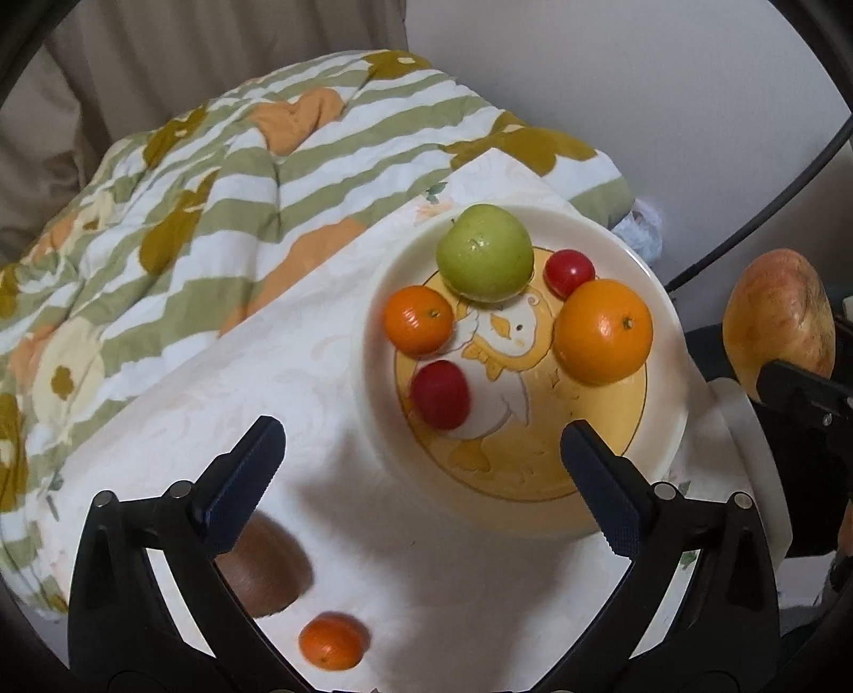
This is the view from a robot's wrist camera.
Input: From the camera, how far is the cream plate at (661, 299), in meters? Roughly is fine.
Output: 0.17 m
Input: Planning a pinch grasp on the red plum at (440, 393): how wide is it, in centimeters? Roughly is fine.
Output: 3 cm
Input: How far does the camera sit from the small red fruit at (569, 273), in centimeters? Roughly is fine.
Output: 18 cm
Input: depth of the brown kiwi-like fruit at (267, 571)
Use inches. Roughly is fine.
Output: 4 in
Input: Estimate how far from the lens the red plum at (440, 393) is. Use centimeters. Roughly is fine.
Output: 15 cm
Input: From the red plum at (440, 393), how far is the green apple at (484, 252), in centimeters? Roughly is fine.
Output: 7 cm
